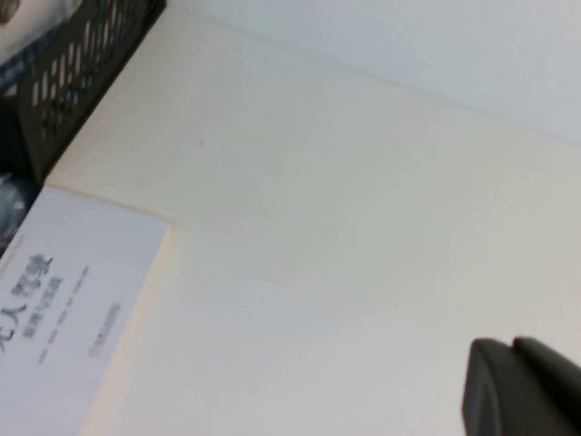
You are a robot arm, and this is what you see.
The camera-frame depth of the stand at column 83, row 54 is 452mm.
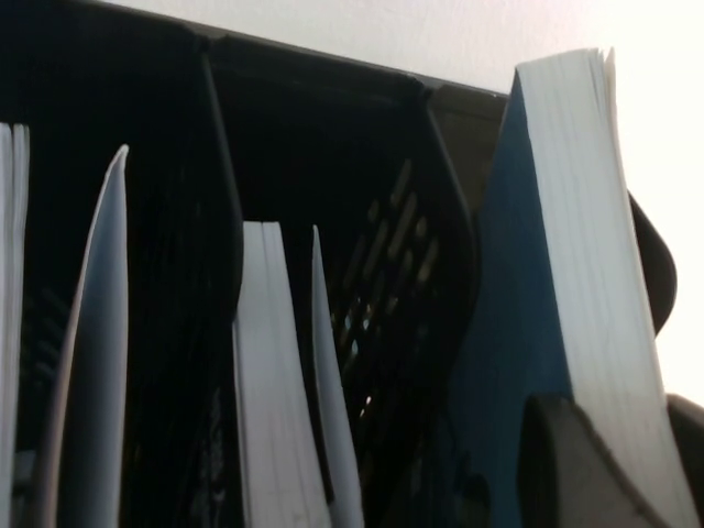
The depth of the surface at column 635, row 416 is 101mm.
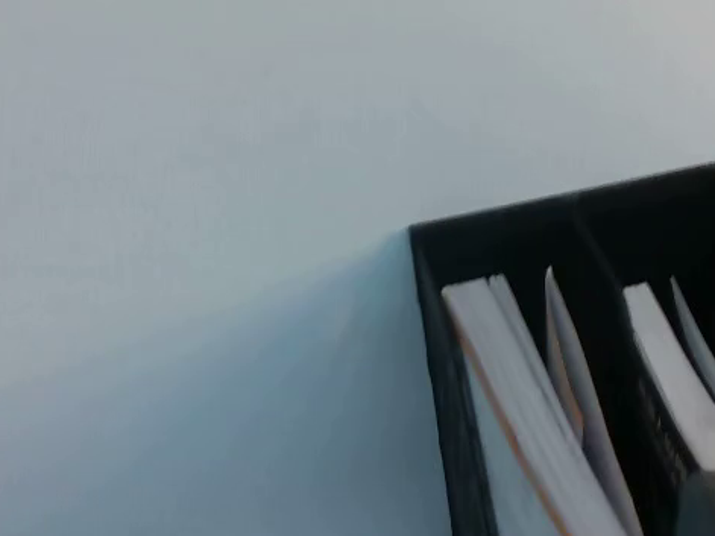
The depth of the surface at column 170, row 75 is 439mm.
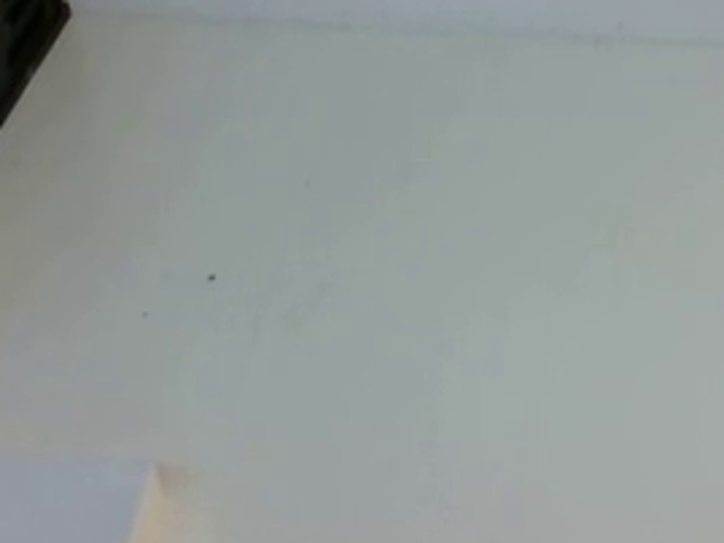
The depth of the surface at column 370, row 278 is 533mm.
